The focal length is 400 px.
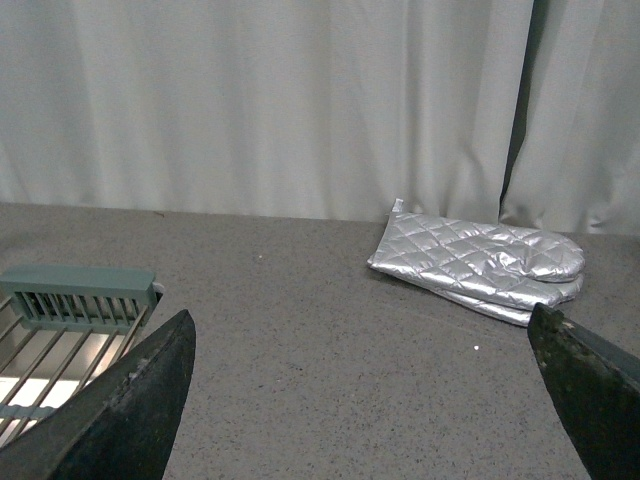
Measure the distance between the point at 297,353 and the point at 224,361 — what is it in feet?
0.247

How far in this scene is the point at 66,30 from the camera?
52.5cm

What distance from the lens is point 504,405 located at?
1.229ft

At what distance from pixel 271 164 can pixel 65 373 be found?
14.92 inches

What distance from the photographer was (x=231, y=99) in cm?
56.2

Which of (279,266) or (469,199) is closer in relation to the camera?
(279,266)

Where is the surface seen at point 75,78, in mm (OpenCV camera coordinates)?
(-345, -236, 558)

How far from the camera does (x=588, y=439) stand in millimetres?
80

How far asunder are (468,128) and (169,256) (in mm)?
461

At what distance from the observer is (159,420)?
82mm

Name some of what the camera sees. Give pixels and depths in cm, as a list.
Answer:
- metal rack (59,331): 49.7 cm

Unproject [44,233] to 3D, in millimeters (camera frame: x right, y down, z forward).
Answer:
(-420, -19, 603)

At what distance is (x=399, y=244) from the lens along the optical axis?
53.9 cm

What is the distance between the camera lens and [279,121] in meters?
0.575

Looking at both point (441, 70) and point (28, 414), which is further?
point (441, 70)

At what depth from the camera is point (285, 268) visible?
0.546 m

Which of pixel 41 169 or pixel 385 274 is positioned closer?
pixel 385 274

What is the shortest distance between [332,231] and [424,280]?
187 millimetres
